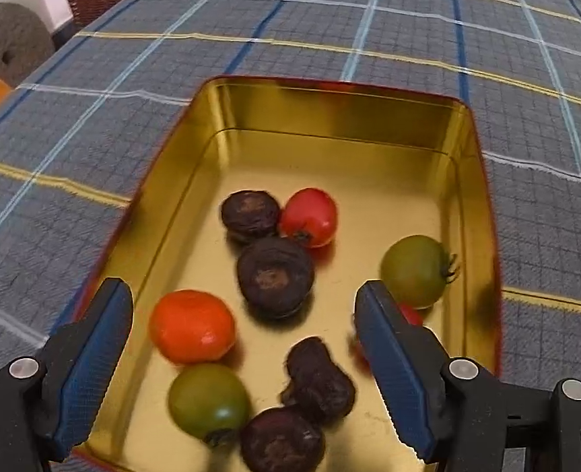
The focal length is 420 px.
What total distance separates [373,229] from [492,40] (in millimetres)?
294

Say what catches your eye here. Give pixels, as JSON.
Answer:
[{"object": "gold-lined tin", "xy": [482, 151]}]

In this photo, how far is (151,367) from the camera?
197 millimetres

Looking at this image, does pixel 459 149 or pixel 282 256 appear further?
pixel 459 149

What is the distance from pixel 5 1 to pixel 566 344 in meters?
1.86

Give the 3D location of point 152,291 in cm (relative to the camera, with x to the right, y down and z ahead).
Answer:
(-7.6, 3.3, 22.1)

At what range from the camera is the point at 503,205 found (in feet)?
0.82

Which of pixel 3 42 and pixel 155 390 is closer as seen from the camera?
pixel 155 390

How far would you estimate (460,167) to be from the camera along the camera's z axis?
9.63 inches

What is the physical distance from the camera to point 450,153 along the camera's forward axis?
0.26 m

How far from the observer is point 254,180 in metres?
0.27

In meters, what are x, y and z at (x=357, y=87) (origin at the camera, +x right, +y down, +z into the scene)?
(0.043, -0.091, 0.244)

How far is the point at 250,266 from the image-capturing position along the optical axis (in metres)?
0.20

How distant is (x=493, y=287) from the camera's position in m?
0.17

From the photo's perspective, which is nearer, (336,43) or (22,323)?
(22,323)

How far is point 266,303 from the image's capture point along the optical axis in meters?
0.20

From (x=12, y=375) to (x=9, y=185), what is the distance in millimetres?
275

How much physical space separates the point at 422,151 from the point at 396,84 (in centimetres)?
8.7
